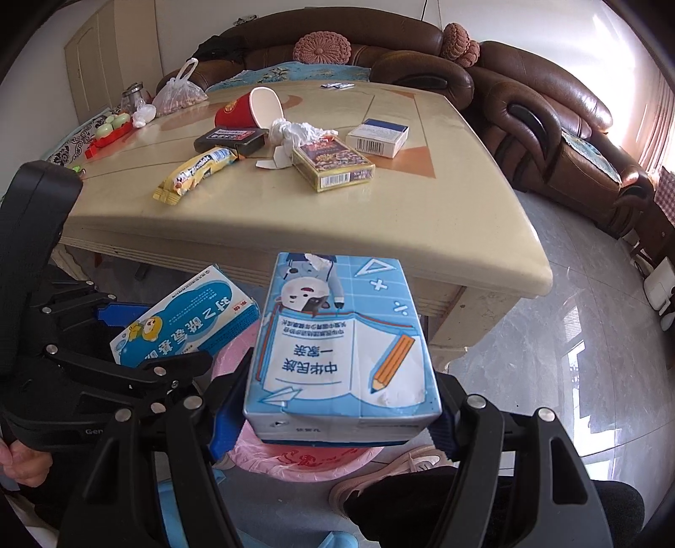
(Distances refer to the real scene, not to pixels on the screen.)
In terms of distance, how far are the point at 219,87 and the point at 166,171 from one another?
130.0 cm

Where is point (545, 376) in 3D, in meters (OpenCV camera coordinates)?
(0.628, 0.272, 0.544)

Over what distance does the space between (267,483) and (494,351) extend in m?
0.664

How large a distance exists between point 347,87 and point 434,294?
65.1 cm

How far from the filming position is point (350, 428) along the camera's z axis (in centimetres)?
7.5

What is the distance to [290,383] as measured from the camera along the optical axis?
75 mm

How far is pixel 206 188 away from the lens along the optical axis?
0.241 meters

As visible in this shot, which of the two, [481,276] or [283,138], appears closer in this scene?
[481,276]

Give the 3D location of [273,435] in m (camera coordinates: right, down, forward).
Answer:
(-0.022, 0.054, 0.081)

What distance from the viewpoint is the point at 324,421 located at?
0.233 feet

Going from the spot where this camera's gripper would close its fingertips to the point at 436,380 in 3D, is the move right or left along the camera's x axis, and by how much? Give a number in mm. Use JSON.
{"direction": "right", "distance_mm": 37}

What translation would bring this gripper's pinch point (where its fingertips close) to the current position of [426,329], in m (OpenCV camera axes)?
(0.130, 0.026, 0.219)

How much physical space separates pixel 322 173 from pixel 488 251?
15.7 cm

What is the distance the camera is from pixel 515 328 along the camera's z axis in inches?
25.37

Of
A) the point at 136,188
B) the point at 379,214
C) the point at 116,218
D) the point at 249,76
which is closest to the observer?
the point at 379,214

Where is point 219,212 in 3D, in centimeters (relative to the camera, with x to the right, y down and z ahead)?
(-10.5, -6.6, 21.4)

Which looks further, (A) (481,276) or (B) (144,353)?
(A) (481,276)

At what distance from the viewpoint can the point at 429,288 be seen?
0.801 ft

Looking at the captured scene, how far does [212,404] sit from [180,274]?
0.847 m

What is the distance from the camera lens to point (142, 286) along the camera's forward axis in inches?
29.04

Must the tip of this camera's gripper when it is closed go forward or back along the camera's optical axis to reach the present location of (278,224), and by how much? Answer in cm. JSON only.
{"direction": "forward", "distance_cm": 7.5}

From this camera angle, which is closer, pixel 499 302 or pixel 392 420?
pixel 392 420

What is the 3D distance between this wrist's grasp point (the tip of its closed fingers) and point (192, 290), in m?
0.119

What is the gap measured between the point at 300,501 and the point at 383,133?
0.672 m

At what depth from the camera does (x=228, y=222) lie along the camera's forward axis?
21.0 cm

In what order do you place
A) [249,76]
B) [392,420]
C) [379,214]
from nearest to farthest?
1. [392,420]
2. [379,214]
3. [249,76]

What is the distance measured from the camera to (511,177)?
43.22 inches
